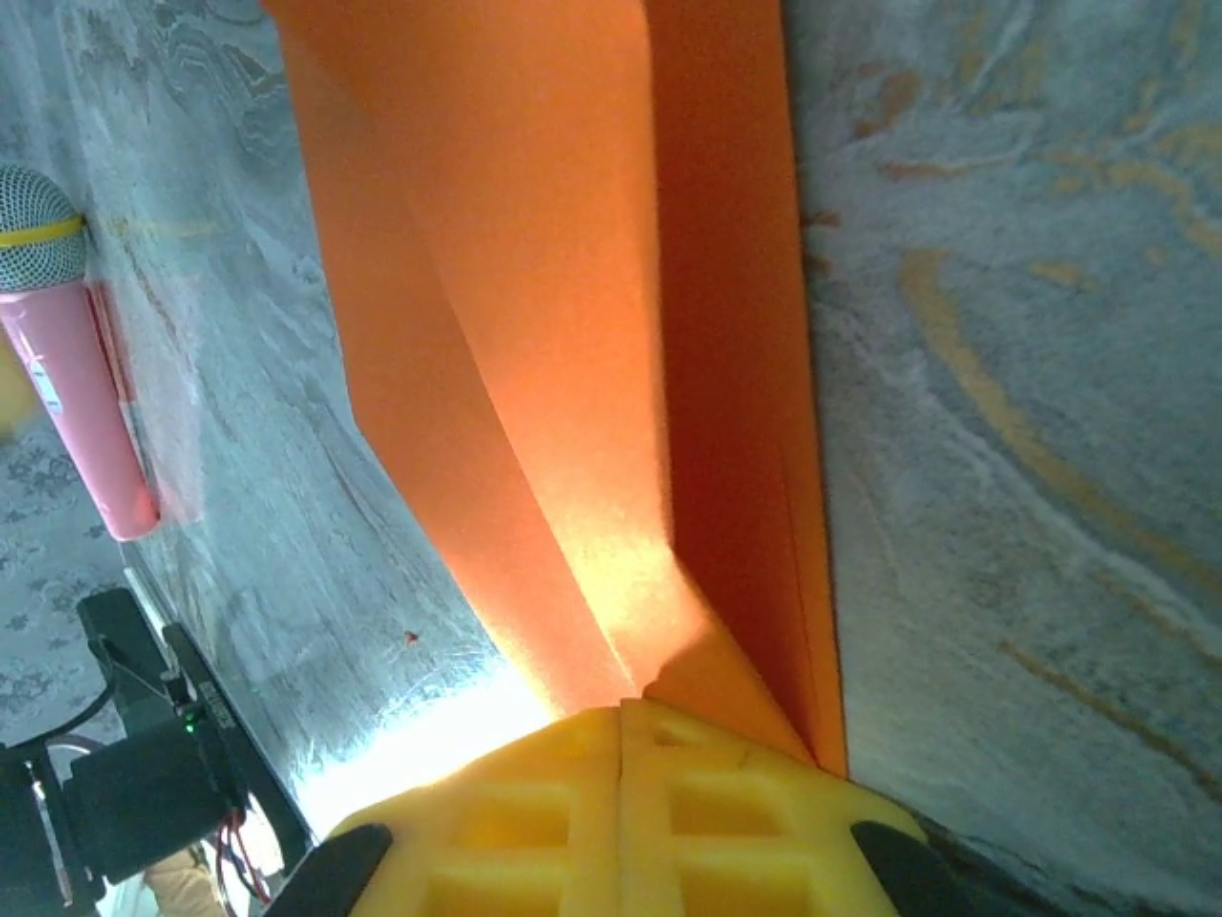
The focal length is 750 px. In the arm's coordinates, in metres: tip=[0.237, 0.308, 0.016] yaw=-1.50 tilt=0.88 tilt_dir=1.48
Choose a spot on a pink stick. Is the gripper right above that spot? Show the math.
Pink stick: pixel (86, 413)
Spot straight below the gripper: (641, 730)
Error right in the image ≈ -0.354 m
Error up in the image ≈ -0.018 m, ignoring height (the point only appears above the landing spot because of the viewpoint)
Image right, in the arm's axes = (cos(yaw), sin(yaw)) = (cos(-1.50), sin(-1.50)) = (0.071, -0.997)
Image up, in the arm's axes = (-sin(yaw), cos(yaw)) = (0.997, 0.071)
Move = error right * image right + error up * image up = -0.354 * (0.071, -0.997) + (-0.018) * (0.997, 0.071) = (-0.043, 0.352) m
New position = tip + move = (0.237, 0.308) + (-0.043, 0.352) = (0.194, 0.660) m
Distance to move = sqrt((-0.043)^2 + 0.352^2) = 0.355 m
Lined up (within 0.02 m)? 0.355 >= 0.02, so no
